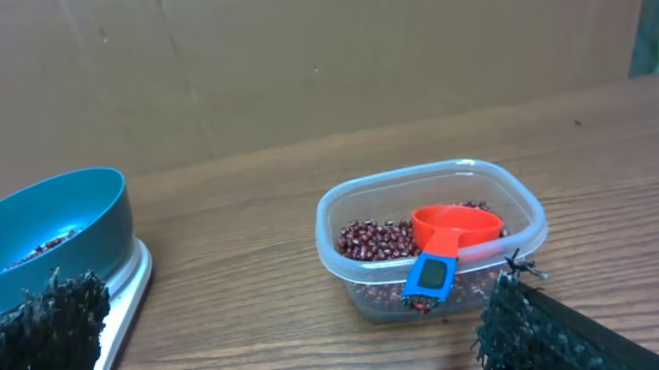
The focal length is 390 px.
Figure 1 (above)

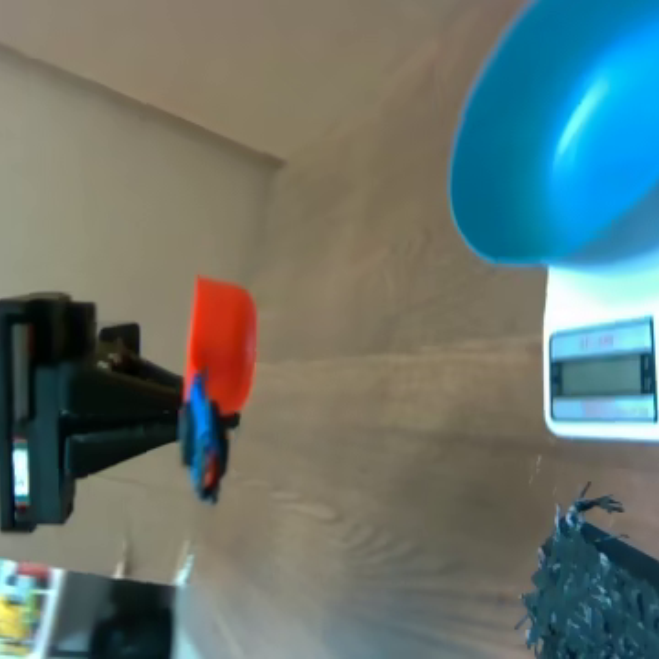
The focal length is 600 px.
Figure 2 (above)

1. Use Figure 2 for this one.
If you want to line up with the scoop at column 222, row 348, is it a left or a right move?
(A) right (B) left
(B) left
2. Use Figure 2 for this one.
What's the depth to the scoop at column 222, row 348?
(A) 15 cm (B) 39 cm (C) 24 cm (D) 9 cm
(C) 24 cm
